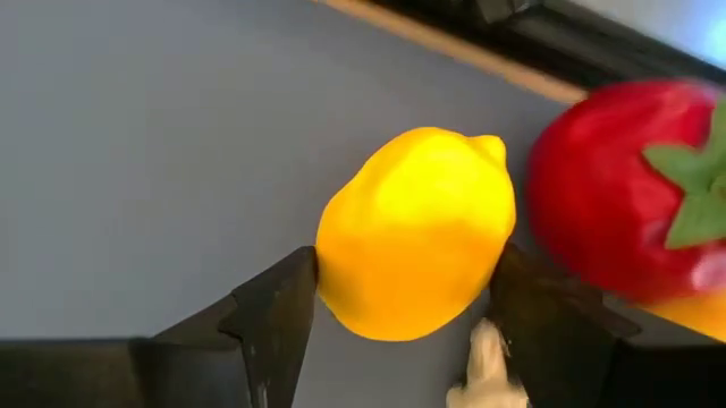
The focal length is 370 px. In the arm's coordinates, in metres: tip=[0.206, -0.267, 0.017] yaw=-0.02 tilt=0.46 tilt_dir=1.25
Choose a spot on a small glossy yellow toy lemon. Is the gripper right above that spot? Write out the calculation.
Small glossy yellow toy lemon: at (414, 231)
Spot straight below the gripper: (397, 265)
Error right in the image ≈ 0.000 m
Error up in the image ≈ 0.010 m
Image right, in the arm's axes = (cos(yaw), sin(yaw)) = (cos(-0.02), sin(-0.02)) = (1.000, -0.020)
Image up, in the arm's axes = (-sin(yaw), cos(yaw)) = (0.020, 1.000)
Move = error right × image right + error up × image up = 0.000 × (1.000, -0.020) + 0.010 × (0.020, 1.000) = (0.000, 0.010) m
Goal = tip + move = (0.206, -0.267) + (0.000, 0.010) = (0.206, -0.257) m
Length of the move = √(0.000² + 0.010²) = 0.010 m
Lined up (within 0.02 m)? 0.010 < 0.02, so yes
